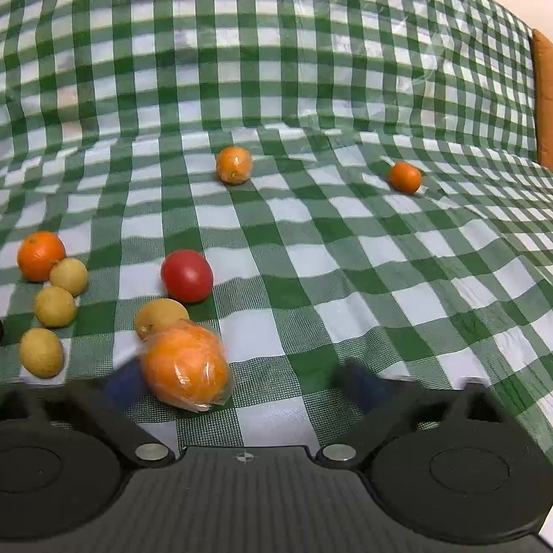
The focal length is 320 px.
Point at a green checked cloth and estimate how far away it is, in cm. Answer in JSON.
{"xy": [75, 120], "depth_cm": 38.1}
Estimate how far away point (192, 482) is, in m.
0.049
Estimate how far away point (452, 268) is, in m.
0.216
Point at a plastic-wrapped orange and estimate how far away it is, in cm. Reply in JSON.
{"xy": [186, 369], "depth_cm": 12.2}
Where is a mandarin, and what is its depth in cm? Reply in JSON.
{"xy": [41, 248], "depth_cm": 19.1}
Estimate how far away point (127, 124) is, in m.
0.408
